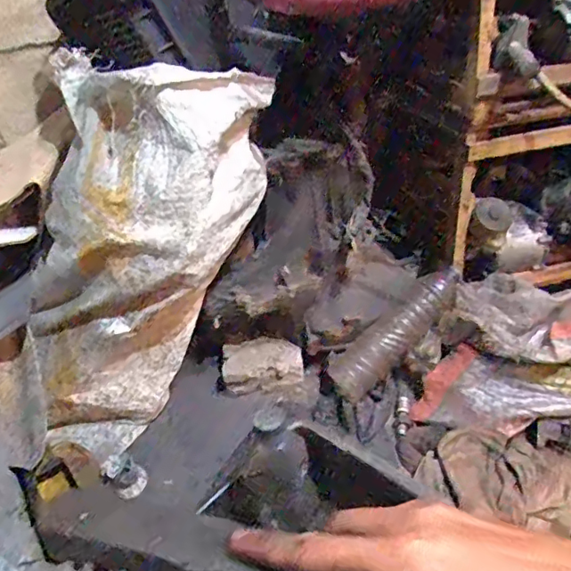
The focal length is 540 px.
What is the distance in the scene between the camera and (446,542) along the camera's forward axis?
0.698 feet

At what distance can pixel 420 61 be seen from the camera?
84.1 centimetres

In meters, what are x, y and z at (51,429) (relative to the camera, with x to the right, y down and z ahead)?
(-0.416, 0.256, 0.956)

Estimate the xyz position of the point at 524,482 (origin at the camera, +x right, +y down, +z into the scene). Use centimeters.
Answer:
(37.2, 30.7, 83.8)

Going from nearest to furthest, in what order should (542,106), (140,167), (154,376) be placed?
(140,167) → (542,106) → (154,376)

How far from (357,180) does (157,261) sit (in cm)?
40.7

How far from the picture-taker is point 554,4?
0.825 metres

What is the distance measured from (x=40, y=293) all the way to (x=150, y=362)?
0.231m

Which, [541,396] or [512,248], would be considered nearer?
[541,396]

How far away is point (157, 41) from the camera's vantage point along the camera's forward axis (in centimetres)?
73.9

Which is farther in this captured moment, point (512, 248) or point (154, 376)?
point (512, 248)

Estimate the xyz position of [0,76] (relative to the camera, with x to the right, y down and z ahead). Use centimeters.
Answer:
(-52.8, -38.8, 99.7)

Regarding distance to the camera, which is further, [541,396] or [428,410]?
[428,410]

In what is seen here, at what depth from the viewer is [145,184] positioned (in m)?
0.720

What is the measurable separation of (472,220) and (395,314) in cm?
23.6

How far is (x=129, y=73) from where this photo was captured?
25.74 inches

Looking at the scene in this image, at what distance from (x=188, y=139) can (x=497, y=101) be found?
1.752 ft

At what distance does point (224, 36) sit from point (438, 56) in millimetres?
330

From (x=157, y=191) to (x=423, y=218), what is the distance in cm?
56.6

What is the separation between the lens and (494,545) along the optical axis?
21.3cm

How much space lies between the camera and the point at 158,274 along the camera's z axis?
78.7 cm

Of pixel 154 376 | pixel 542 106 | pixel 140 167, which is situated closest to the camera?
pixel 140 167

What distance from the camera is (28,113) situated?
1.045 meters
